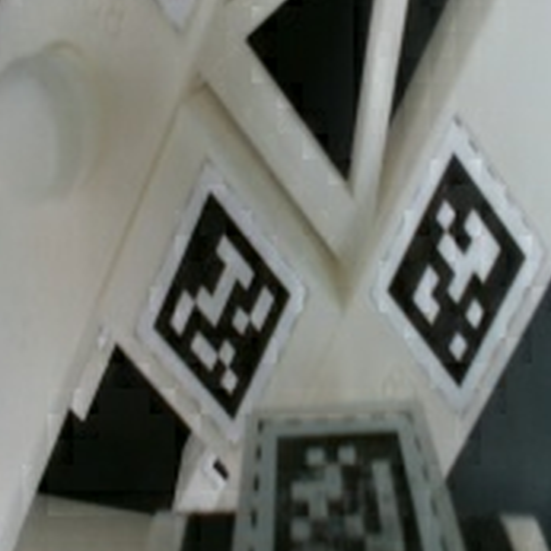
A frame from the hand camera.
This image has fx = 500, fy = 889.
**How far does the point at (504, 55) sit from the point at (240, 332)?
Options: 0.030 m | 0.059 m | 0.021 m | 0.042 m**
0.059 m

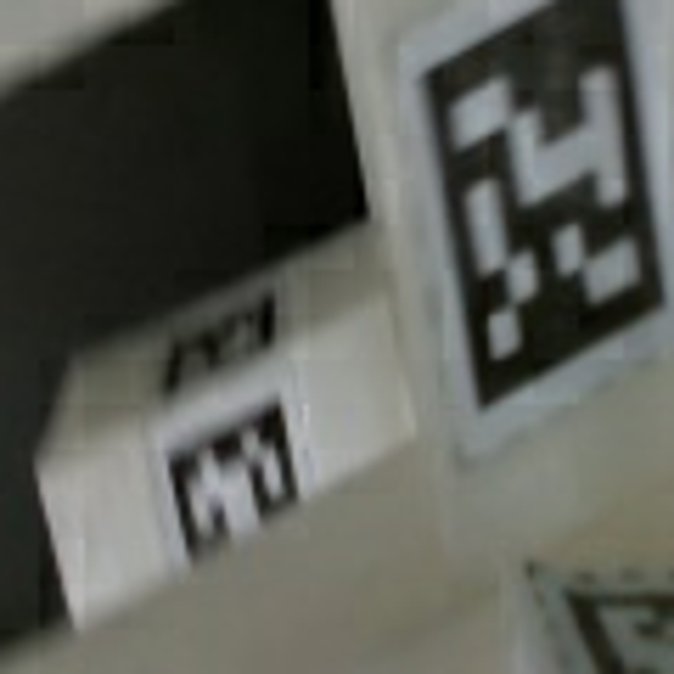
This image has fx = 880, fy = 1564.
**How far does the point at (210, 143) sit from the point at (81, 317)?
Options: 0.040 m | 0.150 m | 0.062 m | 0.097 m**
0.040 m

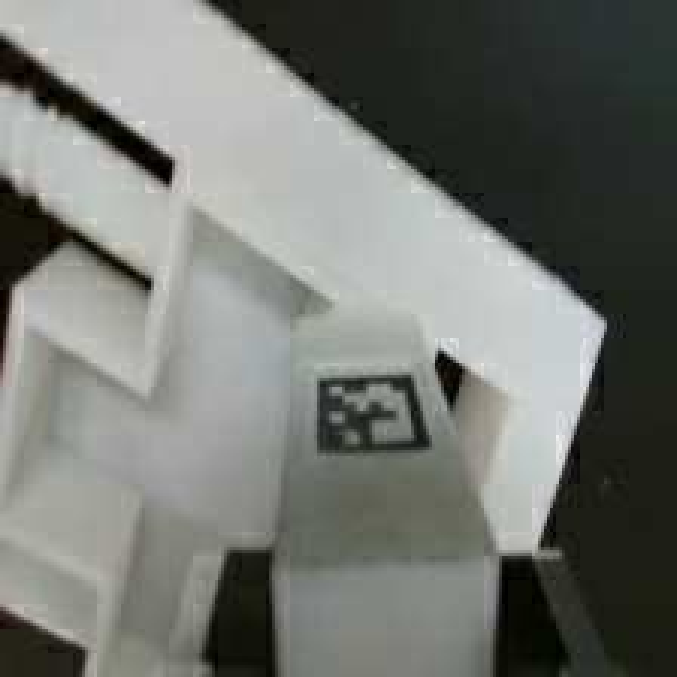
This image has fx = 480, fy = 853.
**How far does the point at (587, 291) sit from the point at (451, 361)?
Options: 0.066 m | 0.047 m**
0.047 m

